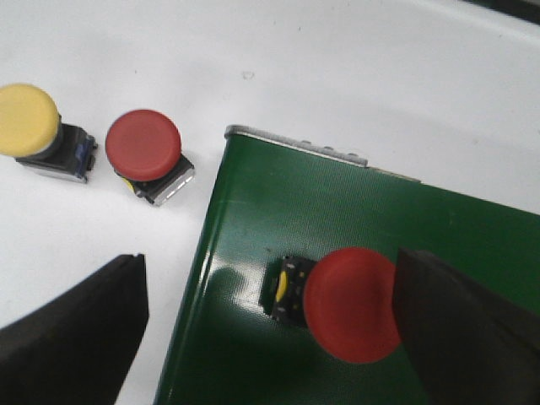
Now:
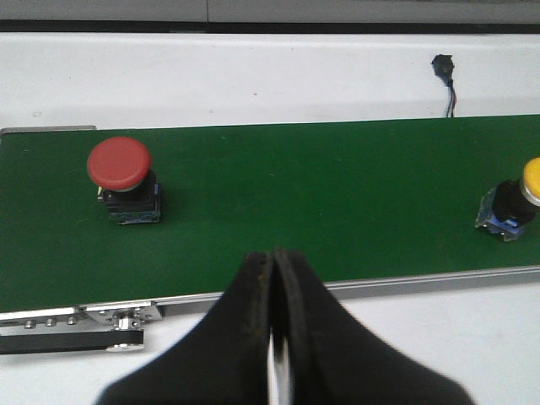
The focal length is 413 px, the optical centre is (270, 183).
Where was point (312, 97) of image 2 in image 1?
out of view
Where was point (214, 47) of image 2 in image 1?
[500, 38]
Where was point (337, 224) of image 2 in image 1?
out of view
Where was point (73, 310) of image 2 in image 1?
out of view
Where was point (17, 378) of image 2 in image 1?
out of view
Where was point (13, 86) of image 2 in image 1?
[225, 21]
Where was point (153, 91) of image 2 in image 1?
[405, 86]
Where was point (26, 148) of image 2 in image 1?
[267, 169]
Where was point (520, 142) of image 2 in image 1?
out of view
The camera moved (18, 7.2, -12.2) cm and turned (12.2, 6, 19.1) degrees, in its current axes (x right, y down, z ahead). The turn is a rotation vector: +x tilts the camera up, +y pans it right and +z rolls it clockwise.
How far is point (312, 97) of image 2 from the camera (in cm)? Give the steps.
In image 1: out of view, so can't triangulate
Estimated depth ≈ 48.0 cm
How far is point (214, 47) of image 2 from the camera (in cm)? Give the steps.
In image 1: (500, 38)
Lens distortion: small
Without the rotation = (500, 38) rotated by (-12.2, -6, -19.1) degrees = (396, 81)
Shift in x = 396 - 214 = 182 px
Pixels from centre = 396 - 270 = 126 px
Depth = (focal length · move right - pixels from centre · move ahead) / shift = (413 · 18 - 126 · (-12.2)) / 182 = (7434 - (-1537.2)) / 182 = 8971.2 / 182 = 49.3 cm
